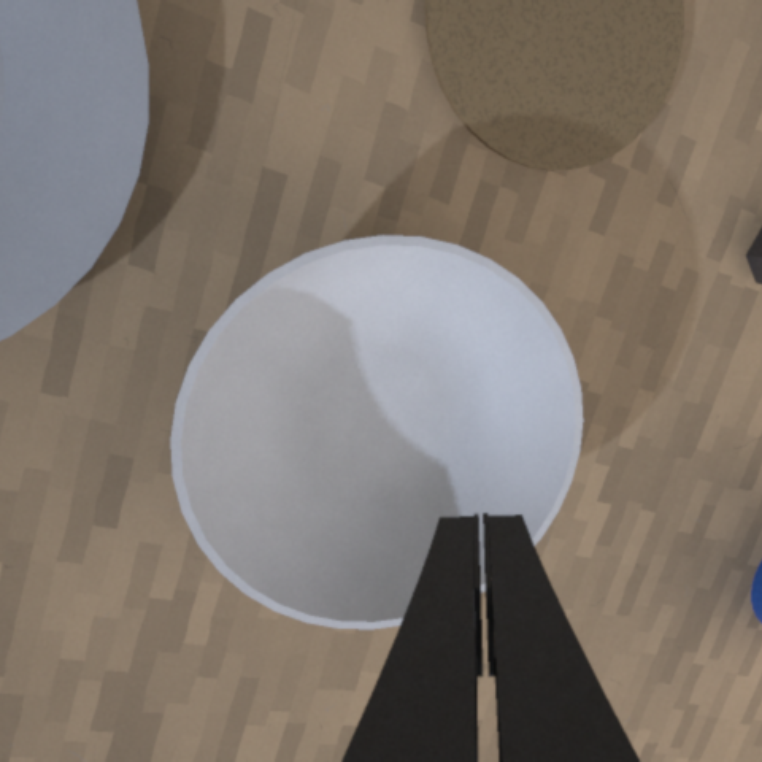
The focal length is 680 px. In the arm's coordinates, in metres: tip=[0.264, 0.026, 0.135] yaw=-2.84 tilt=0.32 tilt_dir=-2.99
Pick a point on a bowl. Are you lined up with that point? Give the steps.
Bowl: pixel (370, 423)
Where the gripper would land: (368, 378)
Error right in the picture ≈ -0.001 m
Error up in the picture ≈ -0.019 m
Picture right, in the arm's axes = (cos(yaw), sin(yaw)) = (cos(-2.84), sin(-2.84)) = (-0.955, -0.297)
Picture up, in the arm's axes = (-sin(yaw), cos(yaw)) = (0.297, -0.955)
Move = error right × picture right + error up × picture up = -0.001 × (-0.955, -0.297) + (-0.019) × (0.297, -0.955) = (-0.005, 0.018) m
Target = tip + move = (0.264, 0.026) + (-0.005, 0.018) = (0.259, 0.044) m
Distance to move = √((-0.005)² + 0.018²) = 0.019 m
Lined up (within 0.02 m)? 0.019 < 0.02, so yes
